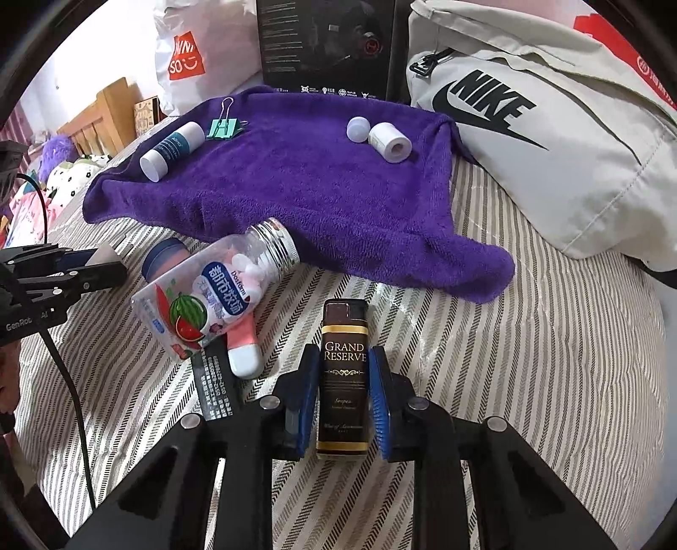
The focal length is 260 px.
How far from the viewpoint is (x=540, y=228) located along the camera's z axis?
6.96 inches

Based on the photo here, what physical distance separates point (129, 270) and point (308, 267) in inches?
5.85

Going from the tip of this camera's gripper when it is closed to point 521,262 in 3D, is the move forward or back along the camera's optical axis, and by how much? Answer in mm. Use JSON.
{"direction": "forward", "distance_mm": 34}

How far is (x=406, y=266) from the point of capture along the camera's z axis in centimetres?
12.3

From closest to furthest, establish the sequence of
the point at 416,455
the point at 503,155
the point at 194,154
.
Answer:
the point at 416,455, the point at 503,155, the point at 194,154

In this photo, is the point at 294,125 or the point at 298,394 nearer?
the point at 298,394

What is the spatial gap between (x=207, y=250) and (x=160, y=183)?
7.34 inches

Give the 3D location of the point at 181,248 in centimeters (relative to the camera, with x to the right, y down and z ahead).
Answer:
(-10.5, -2.6, 14.3)

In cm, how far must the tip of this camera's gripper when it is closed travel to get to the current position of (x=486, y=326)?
8.4

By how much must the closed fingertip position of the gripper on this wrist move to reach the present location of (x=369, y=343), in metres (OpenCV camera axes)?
(0.011, -0.010, -0.008)

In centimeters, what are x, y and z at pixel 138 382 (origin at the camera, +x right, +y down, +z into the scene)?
(-12.1, 5.6, 11.0)

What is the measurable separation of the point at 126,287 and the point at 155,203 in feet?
0.223

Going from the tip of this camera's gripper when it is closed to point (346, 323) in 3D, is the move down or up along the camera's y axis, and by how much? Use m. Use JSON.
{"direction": "up", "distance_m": 0.019}

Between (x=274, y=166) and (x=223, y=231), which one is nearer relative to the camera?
(x=223, y=231)

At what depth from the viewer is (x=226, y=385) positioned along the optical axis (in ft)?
0.349

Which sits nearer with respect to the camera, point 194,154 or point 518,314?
point 518,314

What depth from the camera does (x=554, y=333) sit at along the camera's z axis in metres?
0.132

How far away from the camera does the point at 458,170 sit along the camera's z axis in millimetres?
223

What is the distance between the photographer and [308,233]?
0.128 meters

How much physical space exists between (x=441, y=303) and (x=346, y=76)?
339 mm

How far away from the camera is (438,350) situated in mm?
128

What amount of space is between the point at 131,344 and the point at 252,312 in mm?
91

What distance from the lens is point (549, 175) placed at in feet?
0.468

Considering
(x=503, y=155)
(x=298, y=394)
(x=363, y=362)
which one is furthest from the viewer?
(x=503, y=155)

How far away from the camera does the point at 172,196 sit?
144mm

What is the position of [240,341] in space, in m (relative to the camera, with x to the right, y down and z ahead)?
(-0.051, 0.026, 0.119)

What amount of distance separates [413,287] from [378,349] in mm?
46
